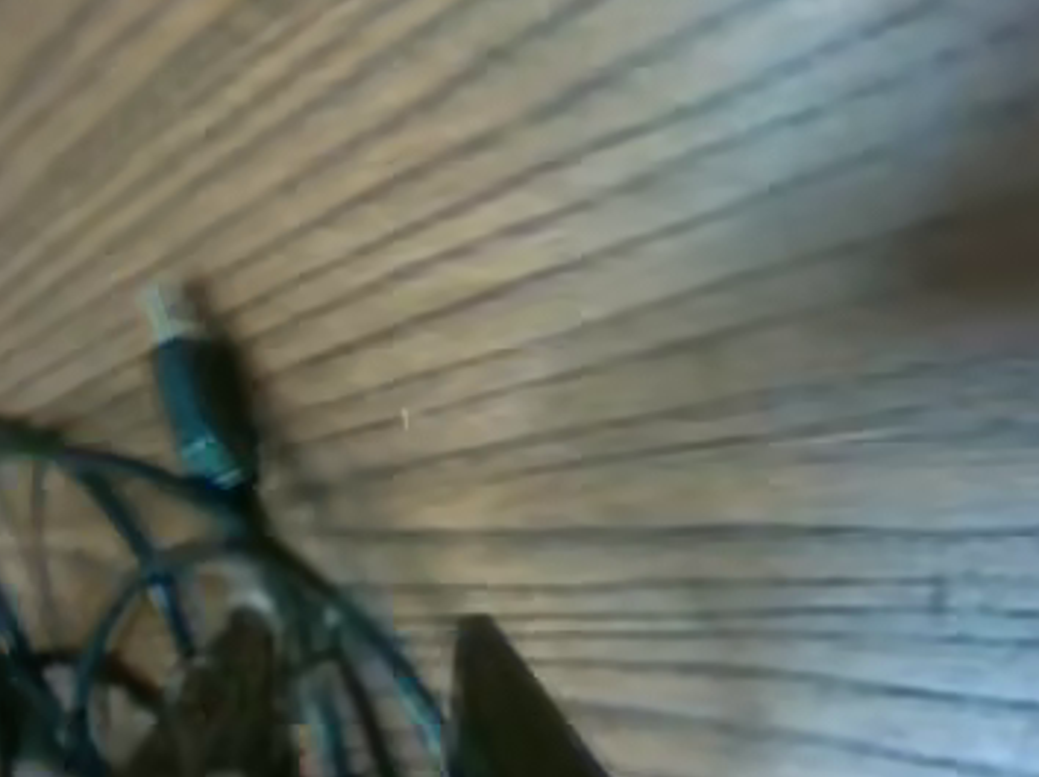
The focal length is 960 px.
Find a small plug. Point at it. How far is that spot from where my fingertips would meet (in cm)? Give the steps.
Where the fingertips would meet: pixel (382, 658), depth ≈ 9.5 cm
Small plug: pixel (195, 356), depth ≈ 17.8 cm
Ahead = object depth - fingertip depth = 17.8 - 9.5 = 8.3 cm
Right of the fingertips ≈ -3.5 cm
Down from the fingertips ≈ -2.6 cm
Straight-line distance = √(ahead² + right² + down²) = √(8.3² + (-3.5)² + (-2.6)²) = 9.4 cm
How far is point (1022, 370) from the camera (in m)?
0.11
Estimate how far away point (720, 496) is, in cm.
13.1
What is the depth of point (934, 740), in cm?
12.2
